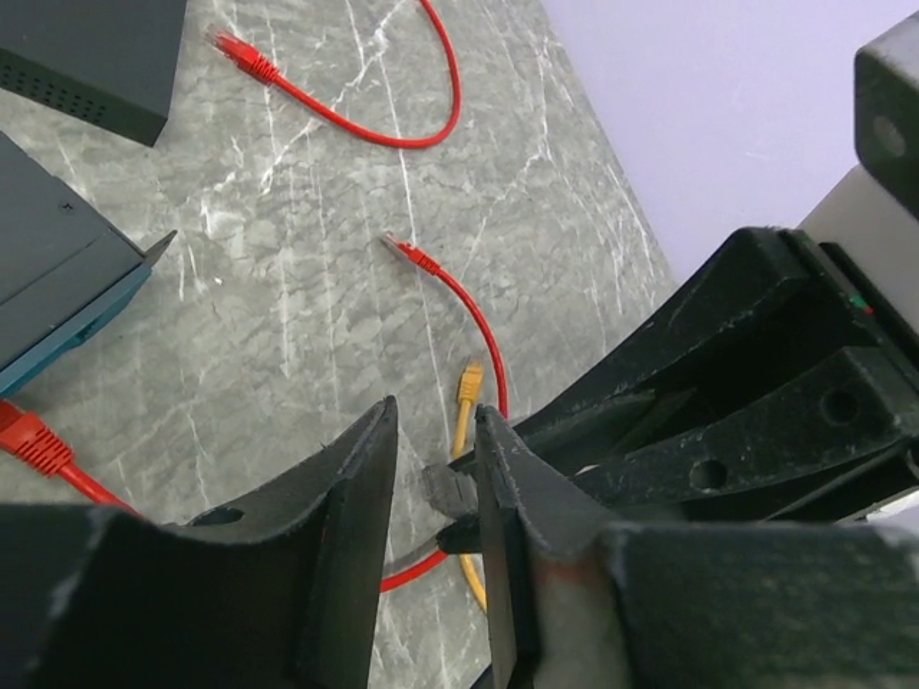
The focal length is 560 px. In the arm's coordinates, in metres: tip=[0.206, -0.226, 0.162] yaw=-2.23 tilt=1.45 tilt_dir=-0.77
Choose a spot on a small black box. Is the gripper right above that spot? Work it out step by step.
Small black box: at (96, 61)
Where the gripper would land: (211, 513)
Error right in the image ≈ -0.108 m
Error up in the image ≈ 0.177 m
Image right, in the arm's axes = (cos(yaw), sin(yaw)) = (cos(-2.23), sin(-2.23)) = (-0.612, -0.790)
Image up, in the arm's axes = (-sin(yaw), cos(yaw)) = (0.790, -0.612)
Move = error right × image right + error up × image up = -0.108 × (-0.612, -0.790) + 0.177 × (0.790, -0.612) = (0.206, -0.023) m
Target = tip + move = (0.206, -0.226) + (0.206, -0.023) = (0.412, -0.249) m
Distance to move = √(0.206² + (-0.023)²) = 0.207 m
Lined up (within 0.02 m)? 0.207 ≥ 0.02, so no
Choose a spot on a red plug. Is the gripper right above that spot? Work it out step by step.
Red plug: at (250, 61)
Where the gripper would land: (211, 513)
Error right in the image ≈ -0.045 m (measured in the arm's xy plane; from this camera angle, the point appears right of the landing spot)
Error up in the image ≈ 0.260 m
Image right, in the arm's axes = (cos(yaw), sin(yaw)) = (cos(-2.23), sin(-2.23)) = (-0.612, -0.790)
Image up, in the arm's axes = (-sin(yaw), cos(yaw)) = (0.790, -0.612)
Move = error right × image right + error up × image up = -0.045 × (-0.612, -0.790) + 0.260 × (0.790, -0.612) = (0.233, -0.124) m
Target = tip + move = (0.206, -0.226) + (0.233, -0.124) = (0.439, -0.350) m
Distance to move = √(0.233² + (-0.124)²) = 0.264 m
Lined up (within 0.02 m)? 0.264 ≥ 0.02, so no
